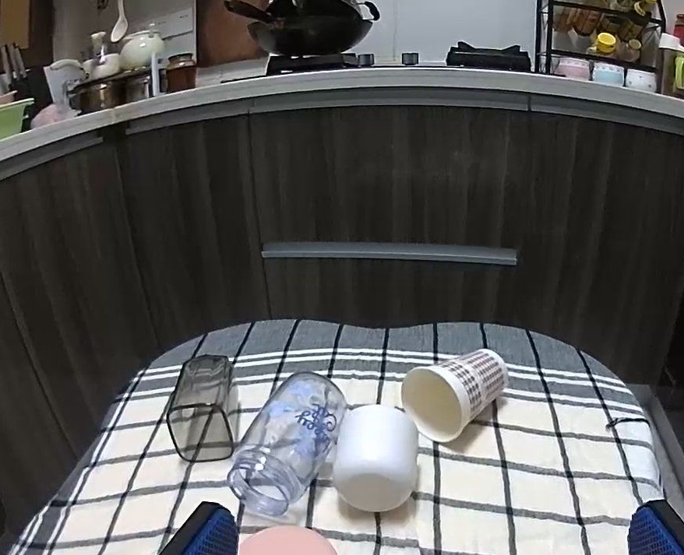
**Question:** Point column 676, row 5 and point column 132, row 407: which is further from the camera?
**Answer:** point column 676, row 5

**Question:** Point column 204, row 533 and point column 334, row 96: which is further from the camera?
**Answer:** point column 334, row 96

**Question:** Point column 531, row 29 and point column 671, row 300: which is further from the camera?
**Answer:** point column 531, row 29

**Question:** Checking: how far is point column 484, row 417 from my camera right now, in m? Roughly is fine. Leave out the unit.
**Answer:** 0.44

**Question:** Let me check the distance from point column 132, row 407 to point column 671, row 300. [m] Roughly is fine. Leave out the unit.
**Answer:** 1.10

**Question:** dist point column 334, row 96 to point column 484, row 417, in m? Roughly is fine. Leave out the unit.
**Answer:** 0.76

